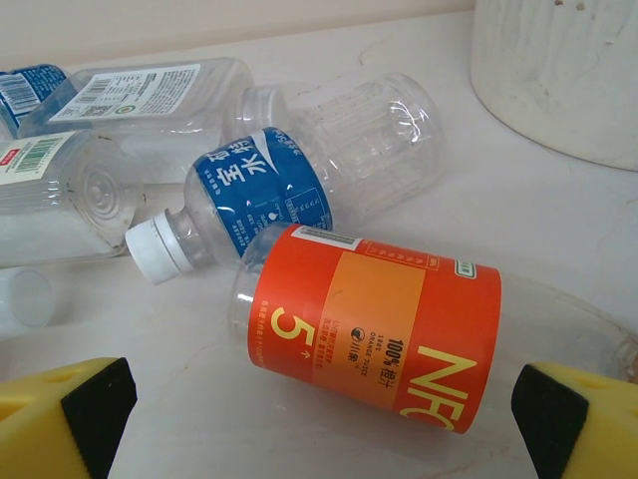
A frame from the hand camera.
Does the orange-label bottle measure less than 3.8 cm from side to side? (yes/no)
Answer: no
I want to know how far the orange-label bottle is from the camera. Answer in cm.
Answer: 11.9
